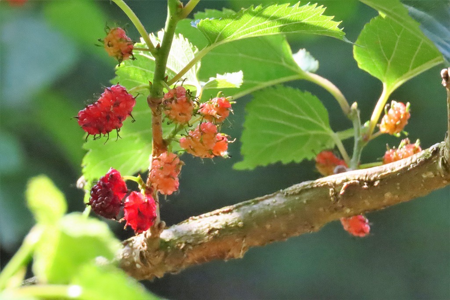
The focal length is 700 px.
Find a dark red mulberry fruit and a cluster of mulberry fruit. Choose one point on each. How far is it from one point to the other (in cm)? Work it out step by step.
Dark red mulberry fruit: pixel (108, 194), depth ≈ 23.7 cm
Cluster of mulberry fruit: pixel (114, 203), depth ≈ 23.6 cm
Difference across the image ≈ 0.3 cm
Depth difference = 23.7 − 23.6 = 0.1 cm
Total distance = √(difference across the image² + depth difference²) = √(0.3² + 0.1²) = 0.3 cm
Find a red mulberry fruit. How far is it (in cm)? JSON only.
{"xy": [107, 111], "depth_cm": 23.3}
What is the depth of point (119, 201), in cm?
23.8
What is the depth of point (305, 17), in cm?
24.4
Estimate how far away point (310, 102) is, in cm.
33.9
